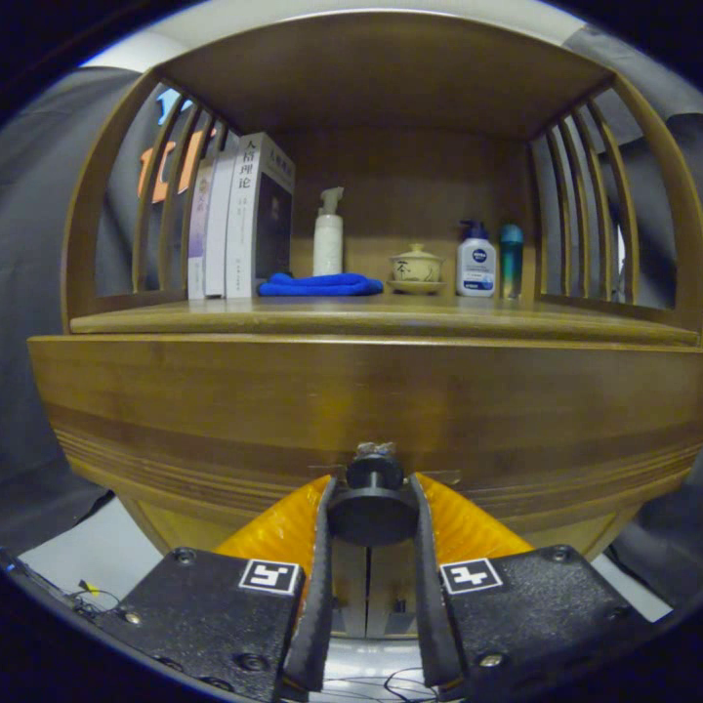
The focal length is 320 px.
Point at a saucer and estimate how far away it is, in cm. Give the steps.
Pixel: (415, 288)
Endpoints: (389, 287), (440, 288)
Size in pixels = √((440 - 389)² + (288 - 287)²) = 51 px
Actual size ≈ 7.1 cm
Depth = focal length × actual size / size in pixels = 320 × 7.1 / 51 = 44.5 cm
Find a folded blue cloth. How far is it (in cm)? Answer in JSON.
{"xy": [320, 285], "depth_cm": 36.0}
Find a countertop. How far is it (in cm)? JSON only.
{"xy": [379, 317], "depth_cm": 14.7}
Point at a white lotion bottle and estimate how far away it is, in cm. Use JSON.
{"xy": [475, 261], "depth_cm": 44.6}
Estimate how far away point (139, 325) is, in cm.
14.9
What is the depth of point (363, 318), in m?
0.147
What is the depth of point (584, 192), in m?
0.298
